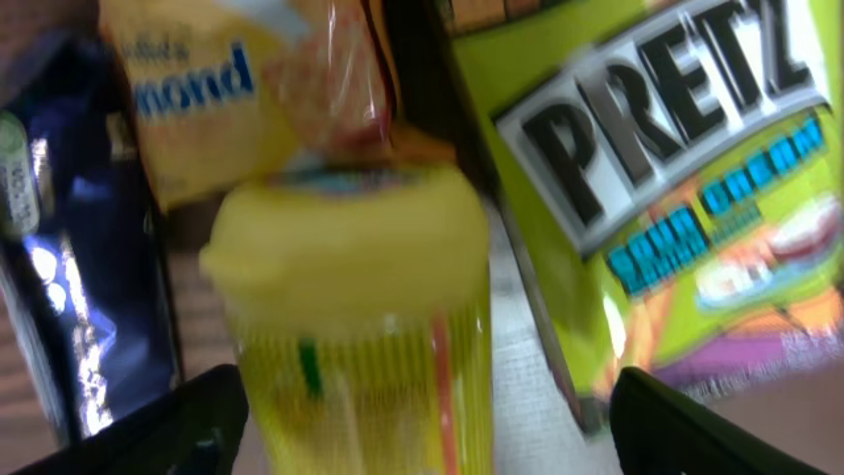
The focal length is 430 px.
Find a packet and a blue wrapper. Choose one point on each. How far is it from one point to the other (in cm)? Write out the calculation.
Packet: at (261, 86), depth ≈ 7.6 cm
Blue wrapper: at (83, 276), depth ≈ 9.9 cm
Difference in the image plane ≈ 6.2 cm
Depth difference = 9.9 - 7.6 = 2.3 cm
Distance = √(difference in the image plane² + depth difference²) = √(6.2² + 2.3²) = 6.6 cm
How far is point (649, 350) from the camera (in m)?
0.11
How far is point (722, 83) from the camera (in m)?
0.09
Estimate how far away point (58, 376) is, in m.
0.11
